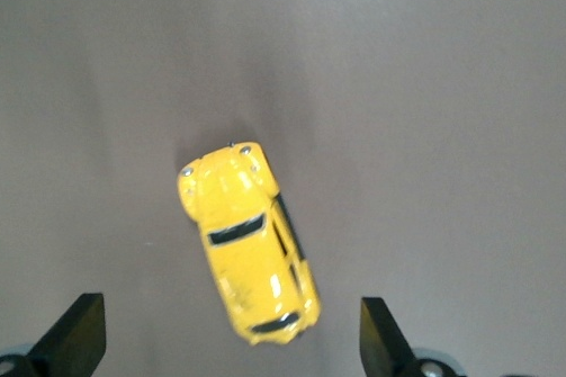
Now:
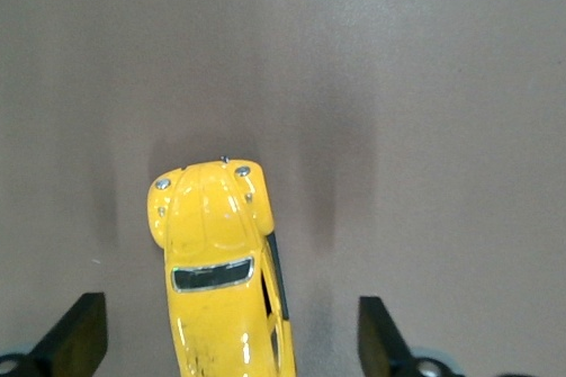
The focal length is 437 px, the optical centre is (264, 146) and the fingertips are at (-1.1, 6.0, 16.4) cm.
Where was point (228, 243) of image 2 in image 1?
[244, 206]
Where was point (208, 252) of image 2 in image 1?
[231, 215]
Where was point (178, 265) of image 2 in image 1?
[210, 229]
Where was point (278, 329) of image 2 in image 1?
[295, 264]
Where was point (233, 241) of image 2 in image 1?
[247, 204]
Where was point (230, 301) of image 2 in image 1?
[253, 246]
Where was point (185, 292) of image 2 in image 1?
[219, 246]
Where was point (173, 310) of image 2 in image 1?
[213, 261]
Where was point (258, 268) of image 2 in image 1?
[270, 220]
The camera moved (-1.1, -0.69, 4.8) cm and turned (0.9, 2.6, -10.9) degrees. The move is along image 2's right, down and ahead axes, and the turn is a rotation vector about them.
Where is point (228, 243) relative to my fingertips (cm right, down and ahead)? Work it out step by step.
Same point in image 1: (244, 206)
Lens distortion: small
With the camera's turn undone = (244, 206) rotated by (-0.9, -2.6, 10.9) degrees = (212, 206)
Shift in y = 206 − 243 = -37 px
Pixels from centre = 206 − 146 = 60 px
Depth = (focal length × move down − pixels from centre × move ahead) ÷ shift = (437 × (-0.69) − 60 × 4.8) ÷ (-37) = (-301.53 − 288) ÷ (-37) = -589.53 ÷ (-37) = 15.9 cm
Right of the camera = (x − centre x) × depth ÷ focal length = (228 − 264) × 15.9 ÷ 437 = -1.3 cm
Down from the camera = (y − centre y) × depth ÷ focal length = (243 − 146) × 15.9 ÷ 437 = 3.5 cm
From the fingertips = (right, down, depth) − fingertips = (-1.3, 3.5, 15.9) − (-1.1, 6.0, 16.4) = (-0.2, -2.5, -0.5) cm
If I closed now, would that point be between the fingertips? no
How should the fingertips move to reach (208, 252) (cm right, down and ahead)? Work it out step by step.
Same point in image 1: (231, 215)
Lens distortion: small
With the camera's turn undone = (231, 215) rotated by (-0.9, -2.6, 10.9) degrees = (198, 213)
Shift in y = 213 − 252 = -39 px
Pixels from centre = 213 − 146 = 67 px
Depth = (focal length × move down − pixels from centre × move ahead) ÷ shift = (437 × (-0.69) − 67 × 4.8) ÷ (-39) = (-301.53 − 321.6) ÷ (-39) = -623.13 ÷ (-39) = 16.0 cm
Right of the camera = (x − centre x) × depth ÷ focal length = (208 − 264) × 16.0 ÷ 437 = -2.1 cm
Down from the camera = (y − centre y) × depth ÷ focal length = (252 − 146) × 16.0 ÷ 437 = 3.9 cm
From the fingertips = (right, down, depth) − fingertips = (-2.1, 3.9, 16.0) − (-1.1, 6.0, 16.4) = (-1.0, -2.1, -0.4) cm
If I closed now, would that point be between the fingertips? no
